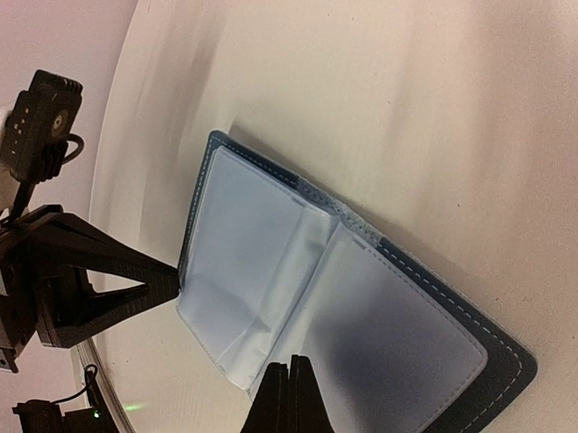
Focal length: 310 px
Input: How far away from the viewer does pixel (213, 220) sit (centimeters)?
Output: 15.0cm.
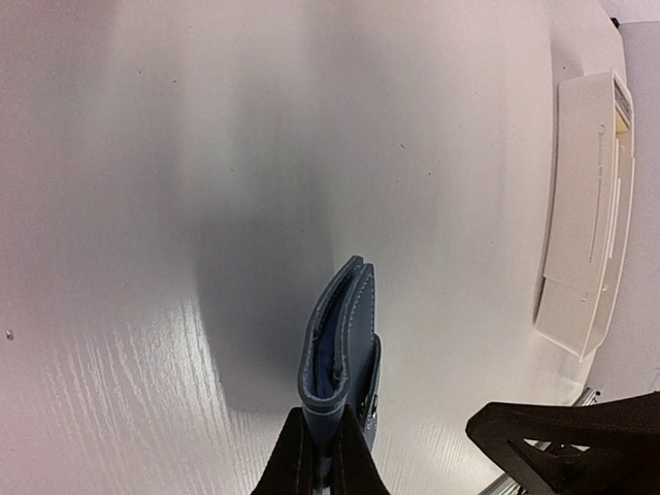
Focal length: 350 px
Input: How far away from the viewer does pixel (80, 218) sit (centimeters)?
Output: 10.8cm.
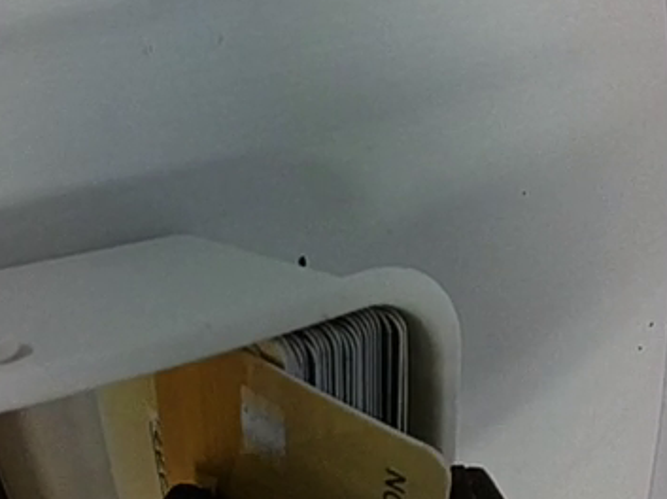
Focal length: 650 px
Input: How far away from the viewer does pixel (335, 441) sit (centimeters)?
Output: 7.2cm.
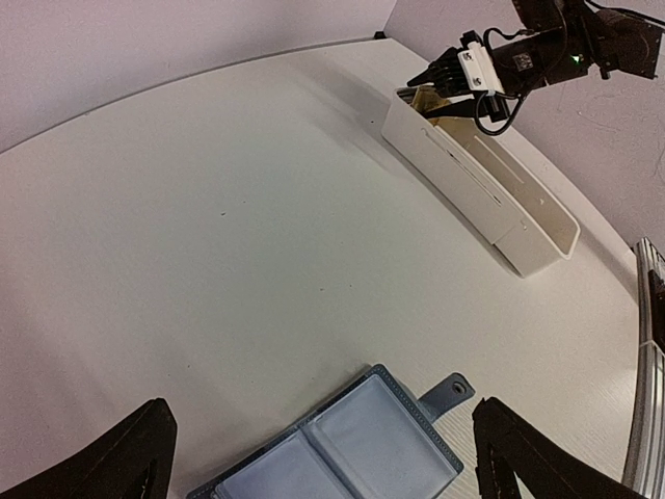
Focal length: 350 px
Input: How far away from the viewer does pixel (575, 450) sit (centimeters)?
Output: 25.0cm.
